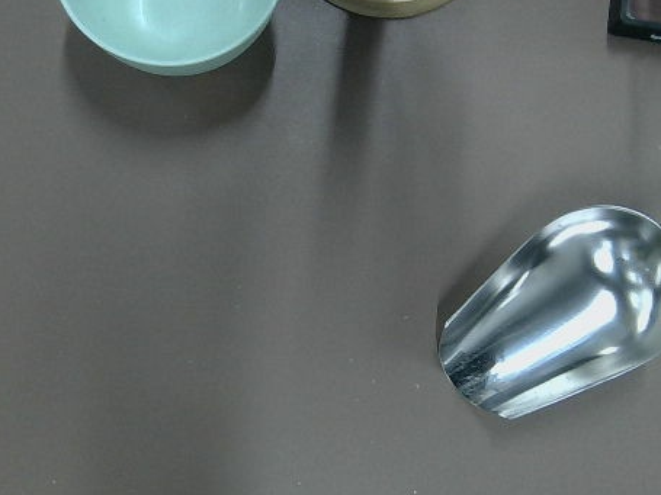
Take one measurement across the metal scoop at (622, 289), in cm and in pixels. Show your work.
Actual size ≈ 9.4 cm
Edges: (588, 208), (652, 357)
Size in pixels = sqrt((652 - 588)^2 + (357 - 208)^2) = 162 px
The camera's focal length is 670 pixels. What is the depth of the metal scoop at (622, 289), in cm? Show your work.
Depth = focal length * actual size / size in pixels = 670 * 9.4 / 162 = 38.9 cm
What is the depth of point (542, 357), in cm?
40.0
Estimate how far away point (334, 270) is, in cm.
42.2
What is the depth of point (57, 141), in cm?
42.6
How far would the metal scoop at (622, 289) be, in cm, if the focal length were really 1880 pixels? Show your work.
Depth = focal length * actual size / size in pixels = 1880 * 9.4 / 162 = 109.1 cm
